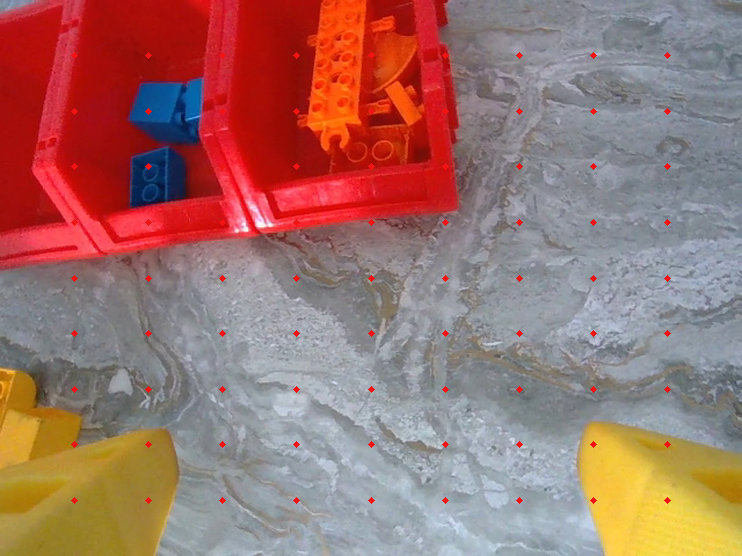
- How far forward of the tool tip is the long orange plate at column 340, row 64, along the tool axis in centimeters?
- ~22.8 cm
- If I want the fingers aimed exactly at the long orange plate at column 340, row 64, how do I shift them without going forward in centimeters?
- 1.9 cm left; 7.3 cm up
